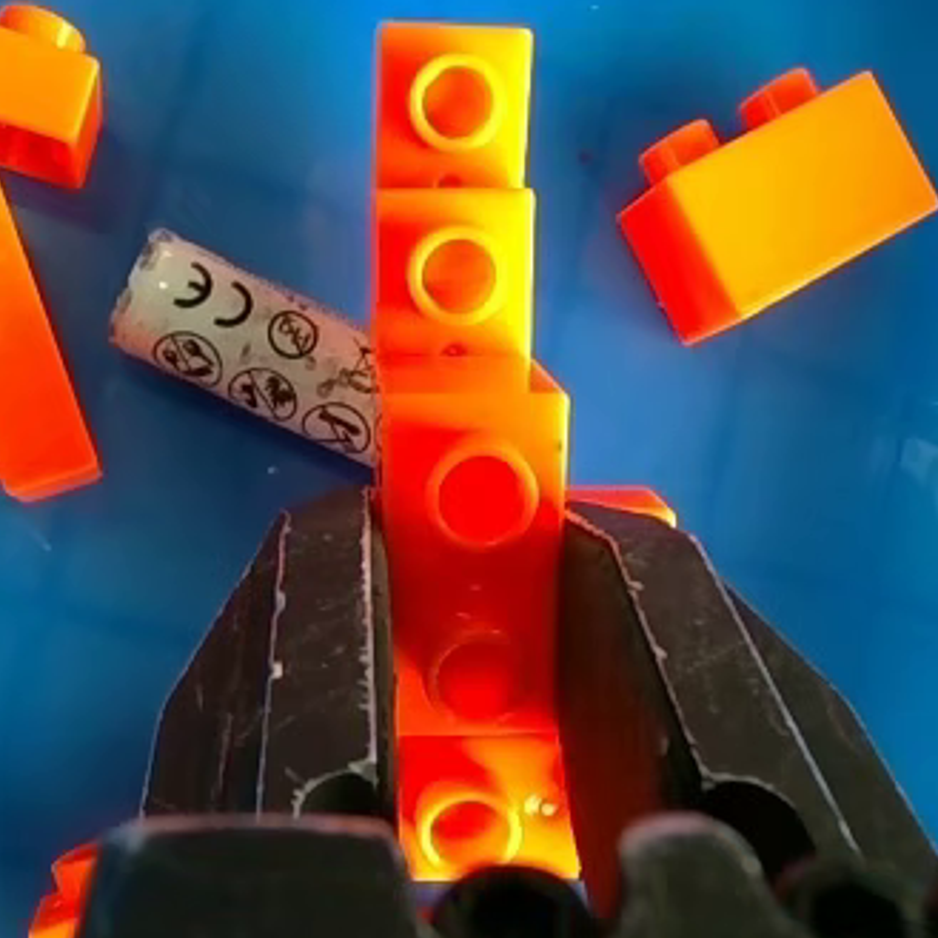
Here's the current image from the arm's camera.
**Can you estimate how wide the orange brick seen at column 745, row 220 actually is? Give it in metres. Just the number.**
0.019

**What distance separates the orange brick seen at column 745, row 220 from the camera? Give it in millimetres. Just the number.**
128

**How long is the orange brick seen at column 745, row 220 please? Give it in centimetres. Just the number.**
3.5

